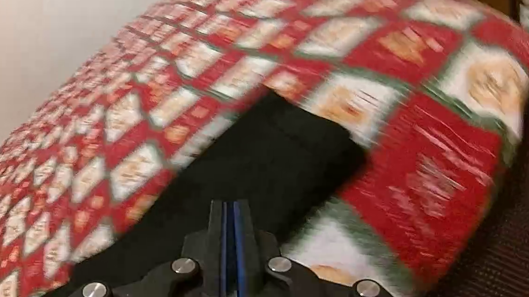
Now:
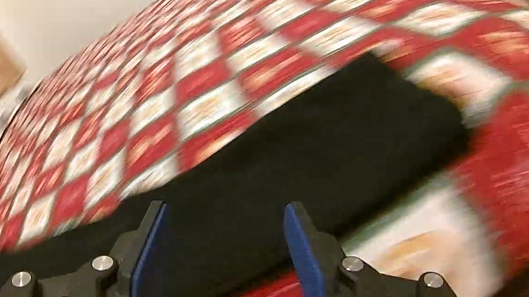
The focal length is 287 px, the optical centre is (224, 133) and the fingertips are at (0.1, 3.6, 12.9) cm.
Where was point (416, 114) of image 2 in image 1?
[307, 148]
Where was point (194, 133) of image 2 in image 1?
[125, 195]
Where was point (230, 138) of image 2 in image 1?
[154, 195]
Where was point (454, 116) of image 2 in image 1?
[346, 140]
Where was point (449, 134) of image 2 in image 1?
[339, 156]
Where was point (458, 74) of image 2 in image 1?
[353, 91]
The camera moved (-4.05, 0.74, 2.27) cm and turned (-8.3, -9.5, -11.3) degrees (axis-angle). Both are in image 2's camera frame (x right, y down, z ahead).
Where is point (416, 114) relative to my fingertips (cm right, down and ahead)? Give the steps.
Same point in image 1: (307, 148)
Lens distortion: too large to triangulate
Depth ≈ 16.1 cm
Right of the camera ≈ 12.9 cm
Down from the camera ≈ -1.3 cm
From the fingertips = (right, down, depth) - fingertips = (12.9, -1.3, 16.1) - (0.1, 3.6, 12.9) = (12.8, -4.9, 3.2) cm
If I closed now, would that point be between the fingertips? no
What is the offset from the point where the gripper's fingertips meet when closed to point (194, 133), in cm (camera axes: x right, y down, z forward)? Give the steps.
Same point in image 1: (125, 195)
Lens distortion: too large to triangulate
Depth ≈ 34.5 cm
Right of the camera = (x - centre x) · depth / focal length = (194 - 224) · 34.5 / 287 = -3.6 cm
Down from the camera = (y - centre y) · depth / focal length = (133 - 133) · 34.5 / 287 = 0.0 cm
From the fingertips = (right, down, depth) - fingertips = (-3.6, 0.0, 34.5) - (0.1, 3.6, 12.9) = (-3.7, -3.6, 21.6) cm
If I closed now, would that point be between the fingertips? no
